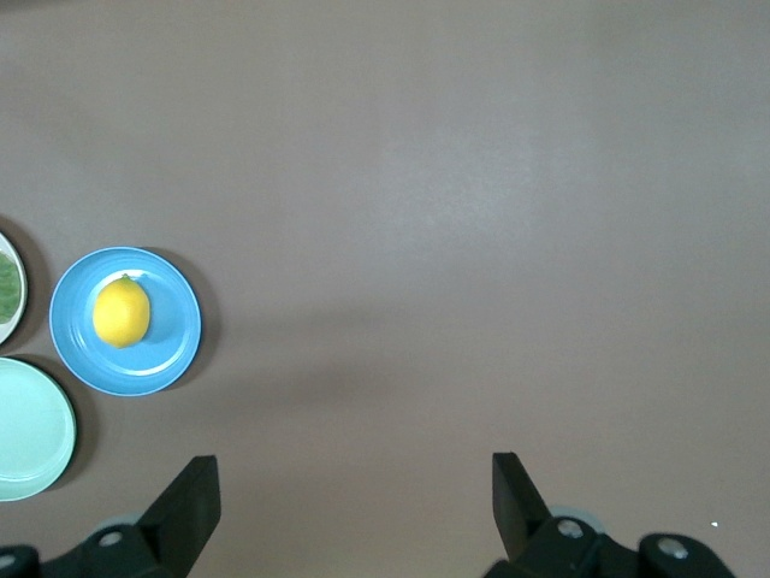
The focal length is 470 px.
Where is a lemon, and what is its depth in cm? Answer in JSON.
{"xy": [122, 311], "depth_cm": 56.5}
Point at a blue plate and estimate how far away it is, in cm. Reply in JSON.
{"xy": [170, 346], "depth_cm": 62.4}
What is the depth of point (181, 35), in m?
0.595
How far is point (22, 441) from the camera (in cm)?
64.2
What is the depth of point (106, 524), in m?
0.661
